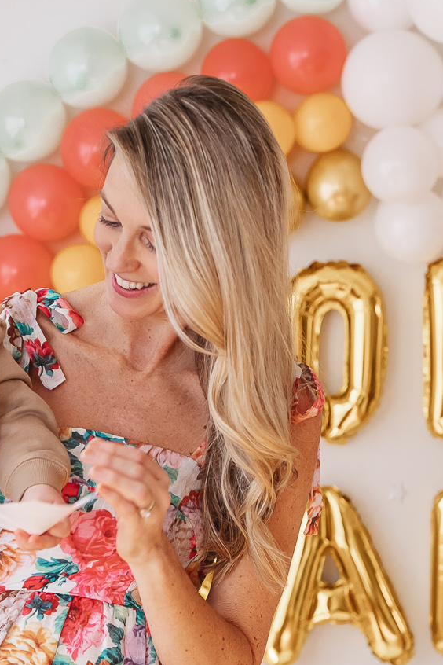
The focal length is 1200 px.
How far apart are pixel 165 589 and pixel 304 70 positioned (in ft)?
4.63

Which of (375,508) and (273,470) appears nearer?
(273,470)

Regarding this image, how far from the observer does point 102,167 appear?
1534 mm

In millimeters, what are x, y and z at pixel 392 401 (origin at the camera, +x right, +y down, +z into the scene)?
(357, 147, 2556)

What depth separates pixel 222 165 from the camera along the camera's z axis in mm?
1420

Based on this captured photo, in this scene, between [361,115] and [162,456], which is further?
[361,115]

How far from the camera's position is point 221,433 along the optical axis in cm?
146

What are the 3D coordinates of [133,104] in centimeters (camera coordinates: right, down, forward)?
(-18, -46, 252)

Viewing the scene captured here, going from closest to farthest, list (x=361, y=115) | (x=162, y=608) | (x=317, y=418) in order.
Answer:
(x=162, y=608) → (x=317, y=418) → (x=361, y=115)

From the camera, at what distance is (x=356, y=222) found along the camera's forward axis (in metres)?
2.55

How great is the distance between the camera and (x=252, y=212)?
4.69 ft

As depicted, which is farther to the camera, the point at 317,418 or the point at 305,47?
the point at 305,47

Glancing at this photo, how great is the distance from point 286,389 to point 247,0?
118 centimetres

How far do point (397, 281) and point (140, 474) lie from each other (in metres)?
1.39

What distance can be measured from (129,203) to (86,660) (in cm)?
54

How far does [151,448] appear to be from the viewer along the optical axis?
4.80 feet

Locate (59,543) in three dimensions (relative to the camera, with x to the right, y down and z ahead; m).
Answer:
(-0.18, 0.24, 1.35)

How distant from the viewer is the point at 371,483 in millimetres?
2561

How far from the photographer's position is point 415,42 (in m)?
2.44

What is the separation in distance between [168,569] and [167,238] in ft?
1.24

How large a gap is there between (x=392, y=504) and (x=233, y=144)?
4.31 ft

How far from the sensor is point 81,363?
153 centimetres

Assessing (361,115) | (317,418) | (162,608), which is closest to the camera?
(162,608)
